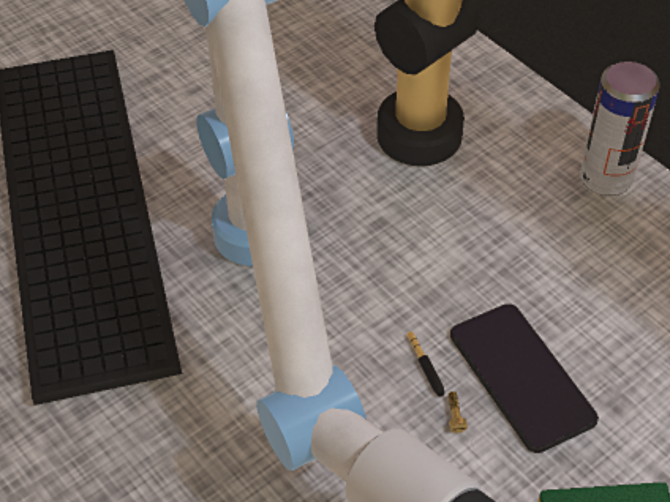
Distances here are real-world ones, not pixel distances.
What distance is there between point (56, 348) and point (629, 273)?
20.98 inches

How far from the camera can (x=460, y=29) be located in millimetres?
1096

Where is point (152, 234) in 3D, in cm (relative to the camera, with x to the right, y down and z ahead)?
(-17.5, -1.6, 112.8)

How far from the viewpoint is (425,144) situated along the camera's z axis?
117.3cm

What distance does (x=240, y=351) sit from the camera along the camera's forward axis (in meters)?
1.055

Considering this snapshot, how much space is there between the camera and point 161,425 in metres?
1.006

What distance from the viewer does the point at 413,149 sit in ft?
3.862

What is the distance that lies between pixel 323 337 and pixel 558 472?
24.2 centimetres

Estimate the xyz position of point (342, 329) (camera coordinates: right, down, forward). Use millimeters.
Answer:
(6, 71, 1070)

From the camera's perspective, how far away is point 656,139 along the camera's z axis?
2.396 m

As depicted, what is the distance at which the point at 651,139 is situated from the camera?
7.861 feet

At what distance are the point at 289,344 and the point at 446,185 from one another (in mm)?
359

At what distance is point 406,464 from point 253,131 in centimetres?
27.1

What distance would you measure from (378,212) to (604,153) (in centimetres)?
22.4

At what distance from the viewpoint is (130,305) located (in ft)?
3.504

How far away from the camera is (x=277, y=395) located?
2.917ft

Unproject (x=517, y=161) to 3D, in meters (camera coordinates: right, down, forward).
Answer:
(0.186, -0.091, 1.203)
